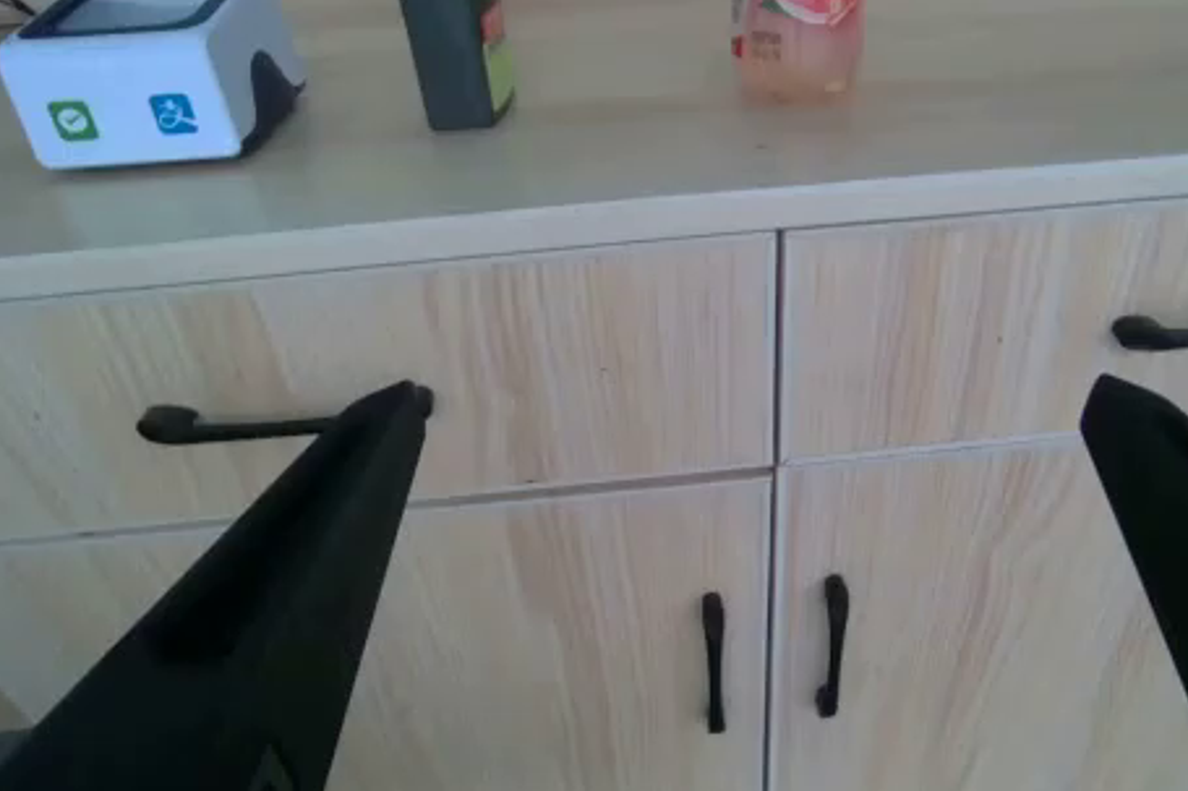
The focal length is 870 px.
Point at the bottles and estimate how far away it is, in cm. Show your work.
Location: (453, 45)
Edges: (414, 54), (504, 40)
Span in pixels = √((504 − 414)² + (54 − 40)²) = 91 px
Physical span ≈ 4.4 cm
Depth = focal length × physical span / span in pixels = 870 × 4.4 / 91 = 42.1 cm
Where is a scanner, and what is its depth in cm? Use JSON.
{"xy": [139, 61], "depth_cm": 37.6}
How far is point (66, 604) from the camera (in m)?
0.47
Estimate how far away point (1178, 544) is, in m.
0.10
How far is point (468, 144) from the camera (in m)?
0.40
